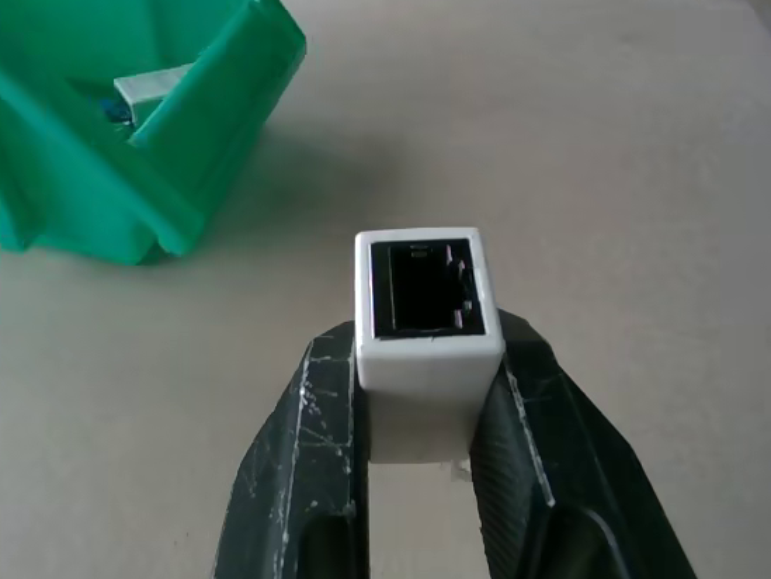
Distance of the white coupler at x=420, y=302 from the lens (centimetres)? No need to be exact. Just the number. 8
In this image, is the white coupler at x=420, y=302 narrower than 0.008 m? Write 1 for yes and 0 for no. 0
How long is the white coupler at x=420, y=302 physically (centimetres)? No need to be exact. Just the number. 4
